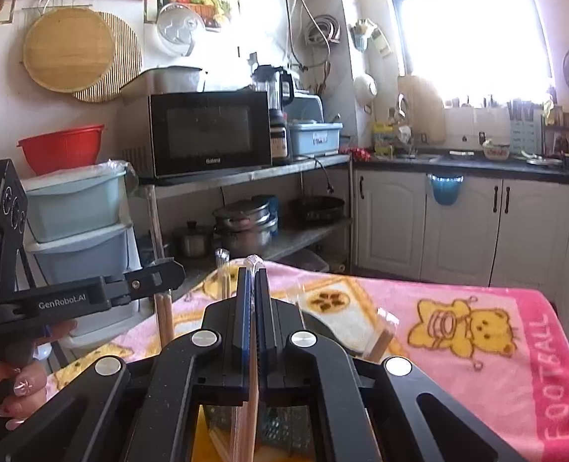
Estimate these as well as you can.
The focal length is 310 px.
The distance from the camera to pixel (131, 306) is 0.871 metres.
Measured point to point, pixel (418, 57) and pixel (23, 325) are 2.367 metres apart.
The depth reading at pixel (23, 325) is 0.099 metres.
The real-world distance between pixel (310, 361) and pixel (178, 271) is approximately 0.150 metres.
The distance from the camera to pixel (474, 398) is 0.311 metres.
